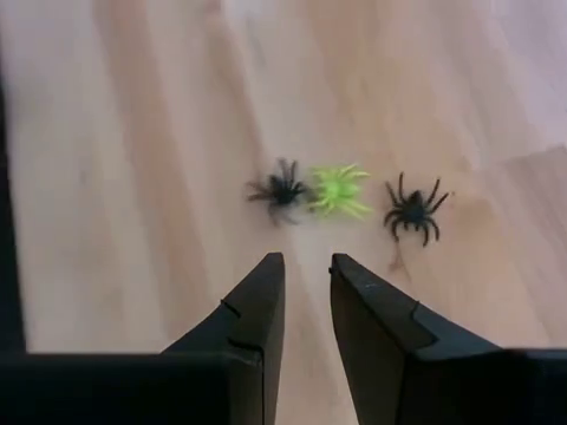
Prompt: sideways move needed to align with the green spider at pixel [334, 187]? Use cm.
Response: Right: 1.5 centimetres

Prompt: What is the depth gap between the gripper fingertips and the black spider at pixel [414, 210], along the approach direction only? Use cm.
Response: Approximately 7.0 centimetres

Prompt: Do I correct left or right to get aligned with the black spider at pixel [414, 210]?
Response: Right

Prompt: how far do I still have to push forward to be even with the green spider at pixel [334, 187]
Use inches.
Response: Approximately 3.1 inches

